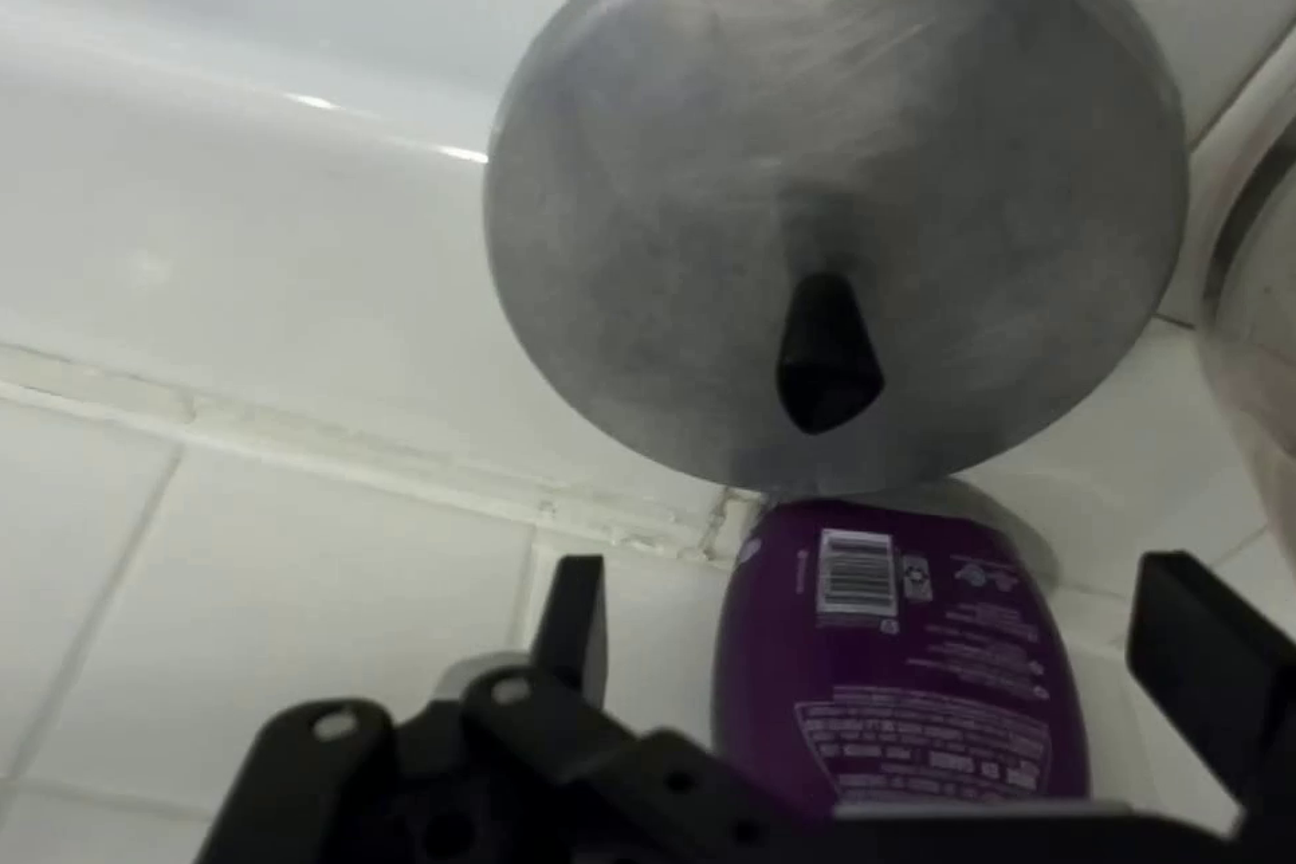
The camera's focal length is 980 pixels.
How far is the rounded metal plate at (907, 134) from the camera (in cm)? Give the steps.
Physical size ~ 15.2 cm
Edges: (487, 236), (1178, 236)
Apparent size = 1178 - 487 = 691 px
Distance from the camera = focal length * physical size / apparent size = 980 * 15.2 / 691 = 21.6 cm
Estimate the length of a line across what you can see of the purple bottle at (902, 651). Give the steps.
Physical size ~ 9.8 cm
Edges: (715, 665), (1059, 641)
Apparent size = sqrt((1059 - 715)**2 + (665 - 641)**2) = 345 px
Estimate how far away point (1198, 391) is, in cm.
26.6
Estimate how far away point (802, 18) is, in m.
0.181
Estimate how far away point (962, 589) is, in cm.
27.7
